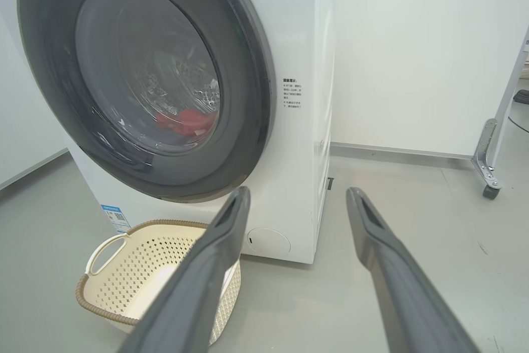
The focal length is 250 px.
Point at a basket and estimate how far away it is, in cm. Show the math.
Pixel: (117, 290)
Endpoints: (96, 314), (165, 219)
Apparent size = sqrt((165 - 96)^2 + (314 - 219)^2) = 117 px
Actual size: about 21.6 cm
Depth = focal length * actual size / apparent size = 250 * 21.6 / 117 = 46.2 cm
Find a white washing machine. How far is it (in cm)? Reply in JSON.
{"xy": [184, 74], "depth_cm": 44.7}
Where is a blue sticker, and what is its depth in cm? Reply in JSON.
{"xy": [117, 218], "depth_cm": 63.3}
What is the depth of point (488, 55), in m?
0.713
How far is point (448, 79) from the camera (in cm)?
77.3
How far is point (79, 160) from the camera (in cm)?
54.7
